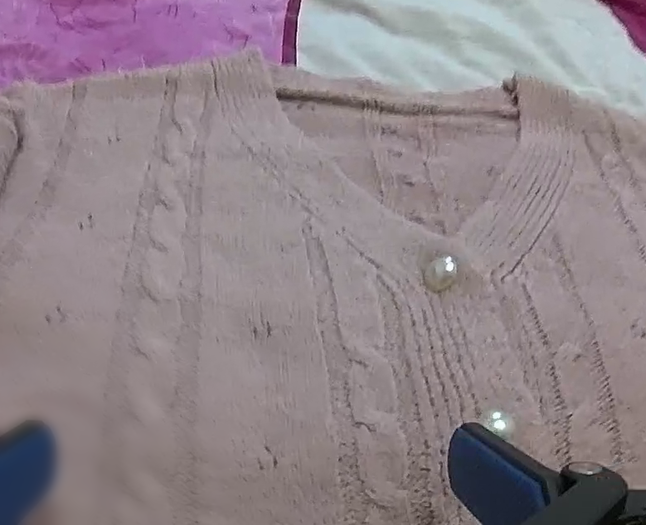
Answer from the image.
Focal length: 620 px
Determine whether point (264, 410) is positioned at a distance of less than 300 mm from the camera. Yes
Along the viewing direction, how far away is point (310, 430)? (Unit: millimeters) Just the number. 180
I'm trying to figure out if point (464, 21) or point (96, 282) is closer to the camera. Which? point (96, 282)
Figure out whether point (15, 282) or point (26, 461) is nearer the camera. point (26, 461)
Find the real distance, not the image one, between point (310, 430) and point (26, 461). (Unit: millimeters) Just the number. 89
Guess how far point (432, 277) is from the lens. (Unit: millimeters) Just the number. 224
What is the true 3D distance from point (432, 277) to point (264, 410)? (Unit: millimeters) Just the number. 80
